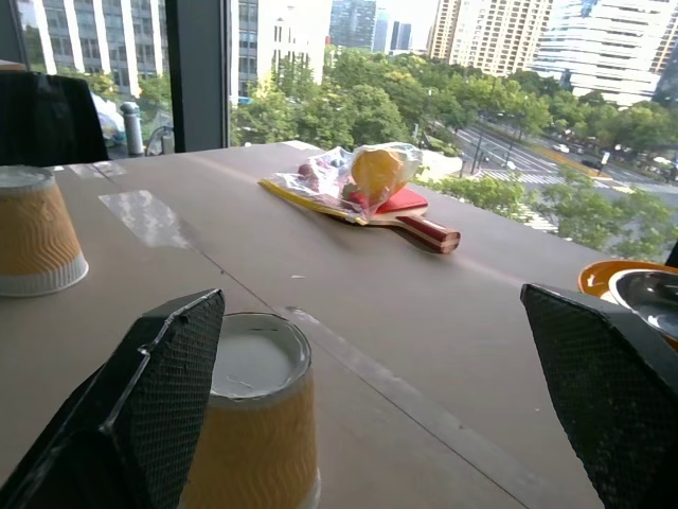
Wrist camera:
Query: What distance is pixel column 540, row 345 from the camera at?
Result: Approx. 9.2 centimetres.
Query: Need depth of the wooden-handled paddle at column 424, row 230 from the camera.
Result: Approx. 47.3 centimetres.
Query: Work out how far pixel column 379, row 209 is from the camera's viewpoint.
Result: Approx. 51.9 centimetres.
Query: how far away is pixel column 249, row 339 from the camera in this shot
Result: Approx. 18.0 centimetres.
